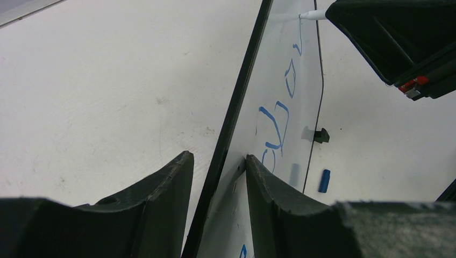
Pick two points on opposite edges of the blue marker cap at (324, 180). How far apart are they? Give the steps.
Physical size ≈ 4.2 cm
Opposite edges: (321, 192), (328, 169)
Size in pixels = sqrt((328 - 321)^2 + (192 - 169)^2) = 24 px
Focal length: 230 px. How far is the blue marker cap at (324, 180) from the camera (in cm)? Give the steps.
Depth = focal length * physical size / size in pixels = 230 * 4.2 / 24 = 40.2 cm
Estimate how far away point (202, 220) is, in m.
0.116
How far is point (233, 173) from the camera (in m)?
0.138
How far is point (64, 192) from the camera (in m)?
0.350
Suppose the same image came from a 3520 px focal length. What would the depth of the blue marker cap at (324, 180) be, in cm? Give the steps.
Depth = focal length * physical size / size in pixels = 3520 * 4.2 / 24 = 616.0 cm
